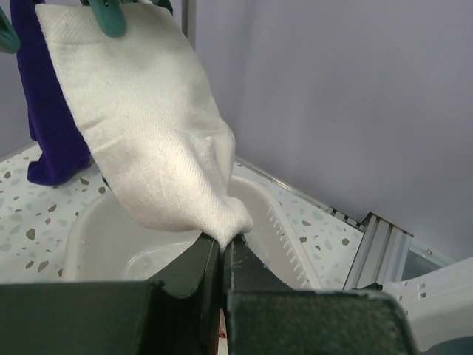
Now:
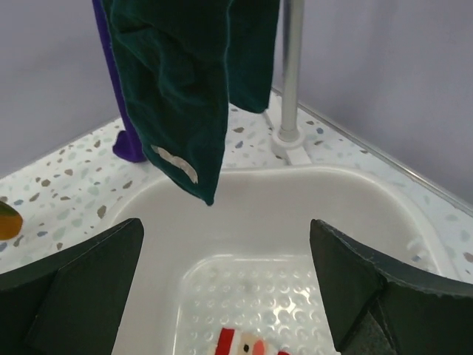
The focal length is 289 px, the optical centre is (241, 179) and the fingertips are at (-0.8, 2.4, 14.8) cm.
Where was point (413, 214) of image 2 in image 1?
[269, 196]
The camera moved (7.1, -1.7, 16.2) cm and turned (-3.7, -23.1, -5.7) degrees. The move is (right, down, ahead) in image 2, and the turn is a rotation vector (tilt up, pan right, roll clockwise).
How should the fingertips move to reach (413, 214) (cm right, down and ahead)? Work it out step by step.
Same point in image 1: (269, 196)
Lens distortion: small
Without the rotation = (269, 196) rotated by (3.7, 23.1, 5.7) degrees = (397, 188)
Disparity in y = 188 - 214 = -26 px
Pixels from centre = 188 - 179 = 9 px
Depth = (focal length * move down - pixels from centre * move ahead) / disparity = (289 * (-1.7) - 9 * 16.2) / (-26) = (-491.3 - 145.8) / (-26) = -637.1 / (-26) = 24.5 cm
Right of the camera: about 14.8 cm
Down from the camera: about 3.0 cm
Offset = (right, down, depth) - fingertips = (14.8, 3.0, 24.5) - (-0.8, 2.4, 14.8) = (15.6, 0.6, 9.7) cm
Is that point where the fingertips would close? no
